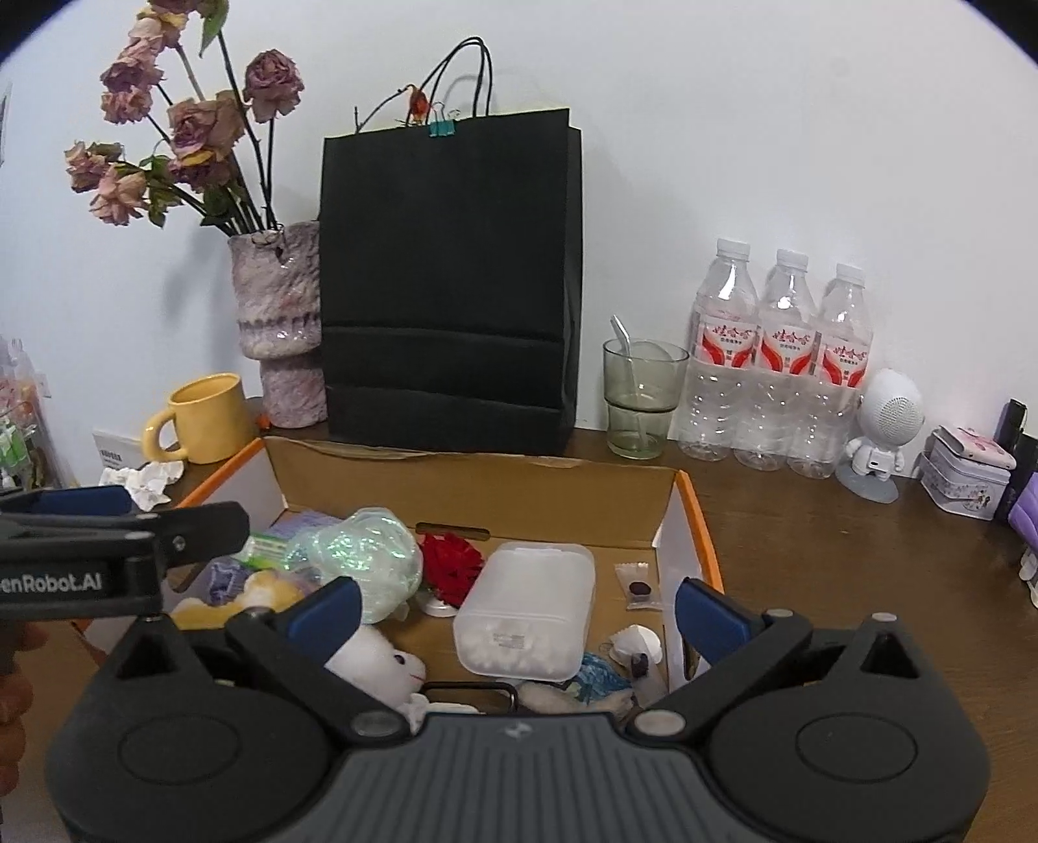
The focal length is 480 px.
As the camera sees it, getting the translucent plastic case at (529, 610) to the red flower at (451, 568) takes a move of 44 millimeters left, 13 millimeters up and 39 millimeters forward.
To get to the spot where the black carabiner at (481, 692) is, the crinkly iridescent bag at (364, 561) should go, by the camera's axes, 58 millimeters right, 72 millimeters down and 5 millimeters forward.
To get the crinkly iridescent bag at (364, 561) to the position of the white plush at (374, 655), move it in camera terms 8 millimeters right, 43 millimeters down and 20 millimeters back.
